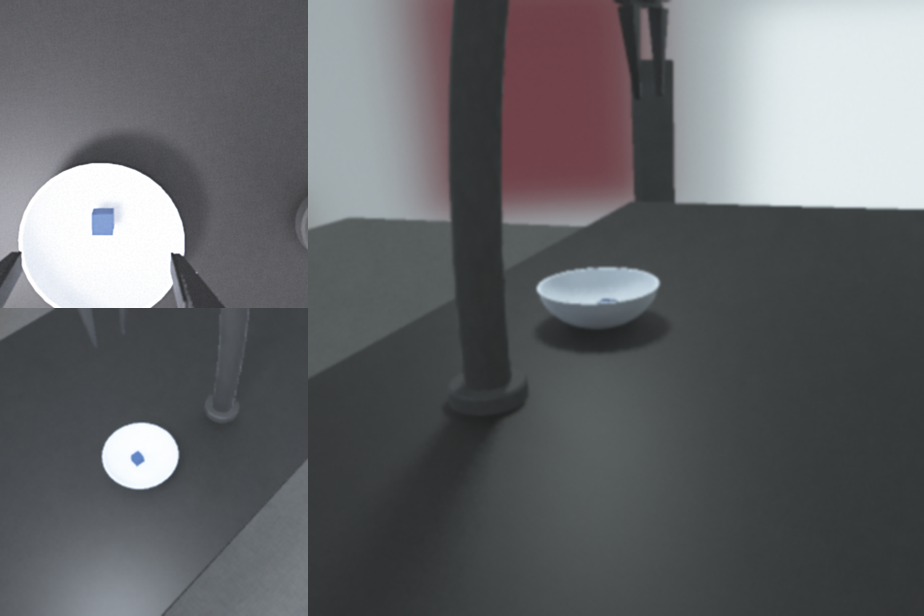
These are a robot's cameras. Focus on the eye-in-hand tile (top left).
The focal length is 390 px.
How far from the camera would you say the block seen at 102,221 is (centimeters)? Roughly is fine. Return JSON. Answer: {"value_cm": 44}
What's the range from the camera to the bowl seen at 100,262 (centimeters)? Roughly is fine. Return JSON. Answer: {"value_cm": 47}
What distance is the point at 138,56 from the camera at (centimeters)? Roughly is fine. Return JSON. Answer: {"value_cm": 44}
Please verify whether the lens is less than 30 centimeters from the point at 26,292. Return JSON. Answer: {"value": false}
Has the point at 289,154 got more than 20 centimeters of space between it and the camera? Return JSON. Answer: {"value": true}
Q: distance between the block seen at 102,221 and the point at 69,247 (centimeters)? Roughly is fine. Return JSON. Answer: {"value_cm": 6}
